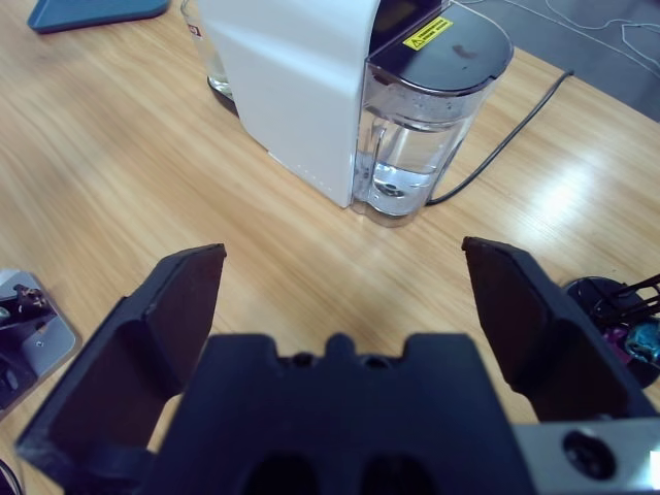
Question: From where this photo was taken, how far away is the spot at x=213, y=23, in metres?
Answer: 0.272 m

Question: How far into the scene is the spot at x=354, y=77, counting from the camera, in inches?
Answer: 8.1 in

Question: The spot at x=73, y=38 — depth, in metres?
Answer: 0.464 m

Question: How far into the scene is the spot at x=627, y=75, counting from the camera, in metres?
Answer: 1.654 m

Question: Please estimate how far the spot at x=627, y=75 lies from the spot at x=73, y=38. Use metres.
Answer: 2.474 m

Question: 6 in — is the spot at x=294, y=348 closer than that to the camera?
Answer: nope

